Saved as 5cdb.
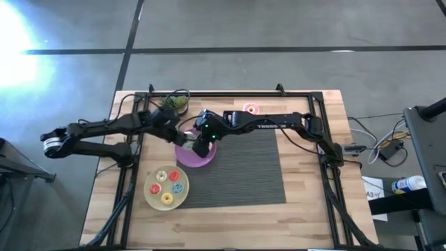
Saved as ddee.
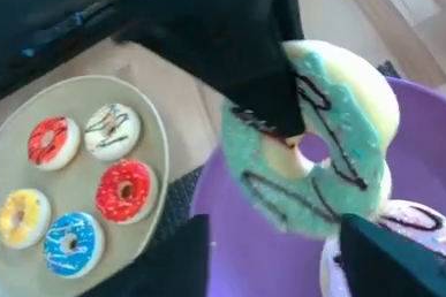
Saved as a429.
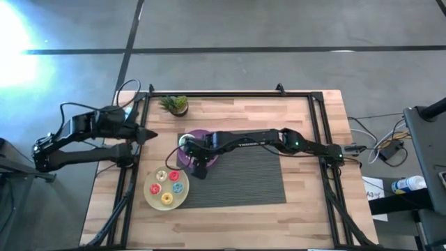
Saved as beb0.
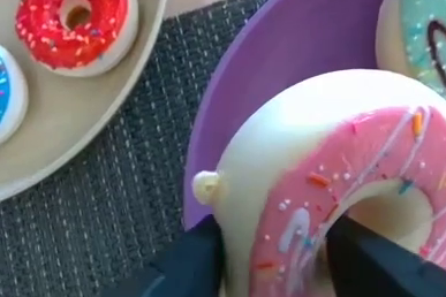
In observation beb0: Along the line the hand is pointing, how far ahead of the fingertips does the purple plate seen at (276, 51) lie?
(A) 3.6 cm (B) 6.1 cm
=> B
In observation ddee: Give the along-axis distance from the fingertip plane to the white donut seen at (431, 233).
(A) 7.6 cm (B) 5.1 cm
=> A
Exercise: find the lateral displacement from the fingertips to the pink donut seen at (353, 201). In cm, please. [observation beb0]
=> 1.5 cm to the right
